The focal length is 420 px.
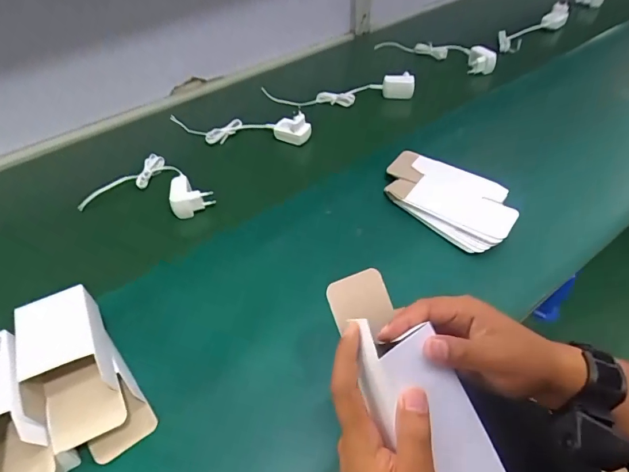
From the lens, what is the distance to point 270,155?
874 mm

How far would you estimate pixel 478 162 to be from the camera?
892 mm

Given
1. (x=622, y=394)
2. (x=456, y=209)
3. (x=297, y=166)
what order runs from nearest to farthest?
(x=622, y=394), (x=456, y=209), (x=297, y=166)

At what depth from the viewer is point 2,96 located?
0.94 meters

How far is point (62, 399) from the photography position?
0.40m

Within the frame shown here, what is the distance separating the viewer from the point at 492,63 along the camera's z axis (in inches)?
35.72

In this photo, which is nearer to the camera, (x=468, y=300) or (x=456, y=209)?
(x=468, y=300)

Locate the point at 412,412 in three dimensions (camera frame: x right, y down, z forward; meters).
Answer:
(0.064, 0.115, 0.272)

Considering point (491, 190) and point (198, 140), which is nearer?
point (491, 190)

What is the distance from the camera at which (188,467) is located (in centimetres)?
40.1

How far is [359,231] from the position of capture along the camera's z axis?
60.2 centimetres

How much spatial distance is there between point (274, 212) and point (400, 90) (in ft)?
1.54

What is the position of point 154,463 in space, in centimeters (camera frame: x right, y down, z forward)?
(-15.5, 21.9, 40.2)

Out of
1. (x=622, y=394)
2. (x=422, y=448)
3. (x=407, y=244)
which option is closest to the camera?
(x=422, y=448)

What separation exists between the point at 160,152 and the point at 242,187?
191mm

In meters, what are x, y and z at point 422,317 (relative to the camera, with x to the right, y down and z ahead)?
(0.087, 0.066, 0.337)

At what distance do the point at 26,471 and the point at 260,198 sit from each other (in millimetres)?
710

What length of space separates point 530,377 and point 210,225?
51.8 cm

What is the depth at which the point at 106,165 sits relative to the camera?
2.746ft

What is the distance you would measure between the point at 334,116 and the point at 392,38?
0.33 meters

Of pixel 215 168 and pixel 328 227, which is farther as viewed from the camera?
pixel 215 168

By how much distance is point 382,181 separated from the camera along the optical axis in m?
0.66

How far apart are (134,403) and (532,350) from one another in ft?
1.25
